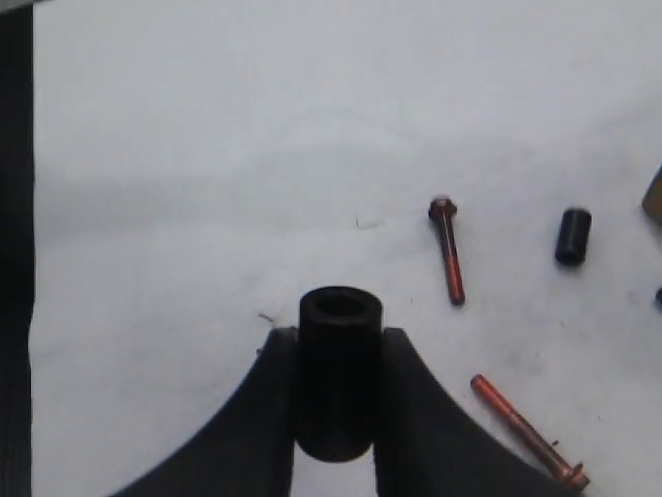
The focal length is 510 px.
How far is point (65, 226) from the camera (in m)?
0.39
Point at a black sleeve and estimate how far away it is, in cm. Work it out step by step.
Pixel: (338, 374)
Edge pixels: (332, 462), (343, 285)
Size in the image = √((343 - 332)² + (462 - 285)²) = 177 px
Actual size ≈ 3.8 cm
Distance = focal length × actual size / size in the image = 510 × 3.8 / 177 = 10.9 cm
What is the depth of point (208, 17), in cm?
48.9
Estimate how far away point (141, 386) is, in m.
0.32
